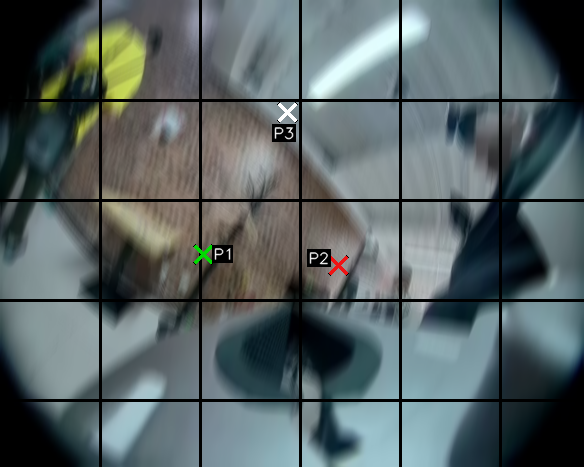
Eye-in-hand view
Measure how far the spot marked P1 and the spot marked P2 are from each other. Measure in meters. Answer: around 1.97 m
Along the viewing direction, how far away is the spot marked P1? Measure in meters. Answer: around 1.23 m
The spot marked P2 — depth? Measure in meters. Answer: around 2.23 m
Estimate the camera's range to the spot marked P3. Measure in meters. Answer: around 1.59 m
